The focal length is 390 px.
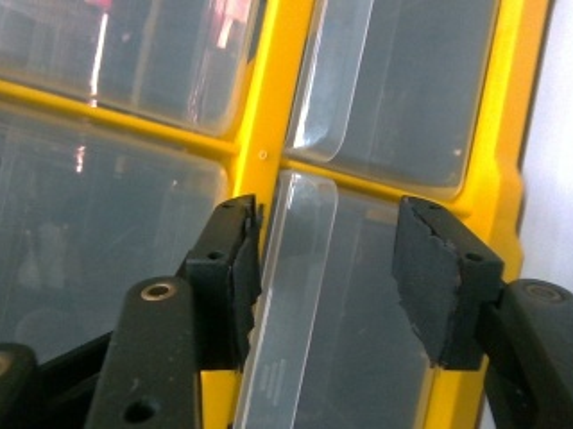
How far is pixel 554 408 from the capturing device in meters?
0.050

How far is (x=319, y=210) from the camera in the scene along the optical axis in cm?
11.4

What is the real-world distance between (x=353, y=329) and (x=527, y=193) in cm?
9.1

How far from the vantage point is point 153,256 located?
10.5 centimetres

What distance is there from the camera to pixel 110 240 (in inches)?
3.94

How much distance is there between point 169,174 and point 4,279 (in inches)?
1.78

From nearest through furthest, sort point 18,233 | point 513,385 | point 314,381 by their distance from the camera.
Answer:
point 513,385 → point 18,233 → point 314,381

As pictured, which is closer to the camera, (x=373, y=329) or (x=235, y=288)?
(x=235, y=288)

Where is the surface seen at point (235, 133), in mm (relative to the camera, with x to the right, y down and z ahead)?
(-15, -23, 112)

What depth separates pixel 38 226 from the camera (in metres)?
0.093

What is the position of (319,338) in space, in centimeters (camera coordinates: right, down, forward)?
(1.1, 4.0, 12.6)

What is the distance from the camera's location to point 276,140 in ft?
0.366

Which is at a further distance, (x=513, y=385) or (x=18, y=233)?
(x=18, y=233)

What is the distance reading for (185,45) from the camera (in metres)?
0.105

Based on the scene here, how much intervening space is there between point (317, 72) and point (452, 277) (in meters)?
0.071

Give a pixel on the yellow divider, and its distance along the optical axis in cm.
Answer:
(269, 134), 11.1 cm

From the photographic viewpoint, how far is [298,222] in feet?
0.373
